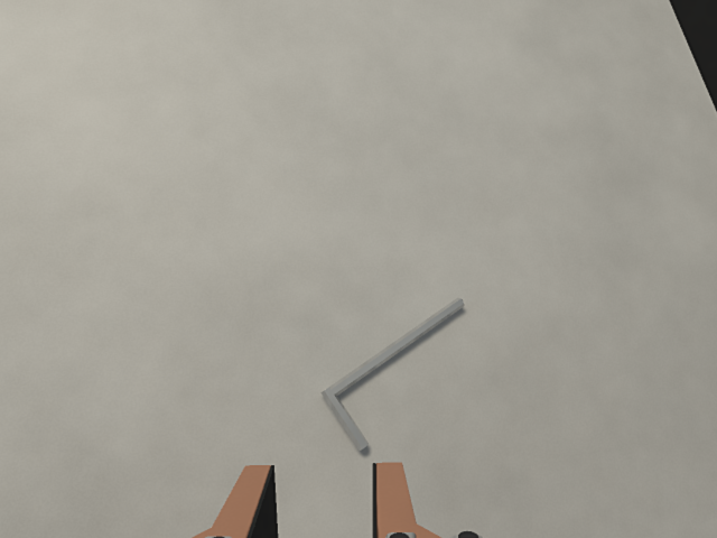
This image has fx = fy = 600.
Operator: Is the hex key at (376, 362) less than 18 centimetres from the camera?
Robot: no
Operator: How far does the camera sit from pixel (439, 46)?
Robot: 34.4 centimetres
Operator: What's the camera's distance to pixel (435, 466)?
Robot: 27.6 centimetres
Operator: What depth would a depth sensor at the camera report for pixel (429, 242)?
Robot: 30.8 centimetres
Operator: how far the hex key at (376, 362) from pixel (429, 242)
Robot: 7.0 centimetres
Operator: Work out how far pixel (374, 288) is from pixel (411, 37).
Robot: 15.1 centimetres
